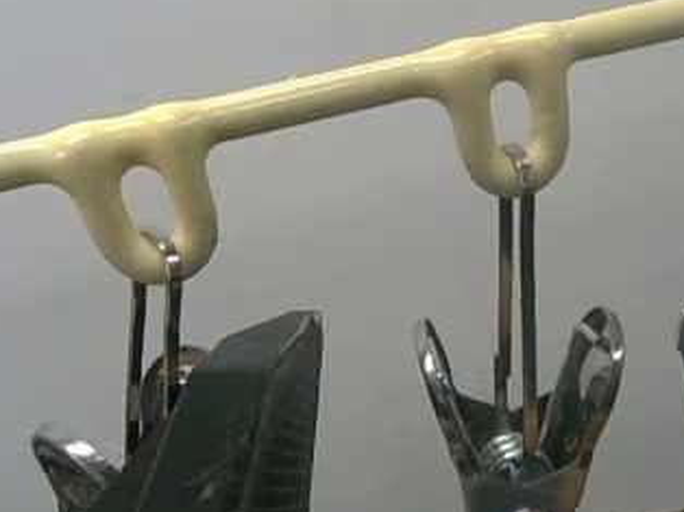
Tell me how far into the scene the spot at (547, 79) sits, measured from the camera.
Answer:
The range from the camera to the spot at (547, 79) is 12.5 cm.
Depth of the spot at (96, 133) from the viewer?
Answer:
From the lens, the spot at (96, 133) is about 12.2 cm away.
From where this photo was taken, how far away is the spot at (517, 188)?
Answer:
The spot at (517, 188) lies at roughly 14.8 cm from the camera.
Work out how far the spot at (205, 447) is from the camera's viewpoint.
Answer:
The z-distance from the camera to the spot at (205, 447) is 7.2 cm.
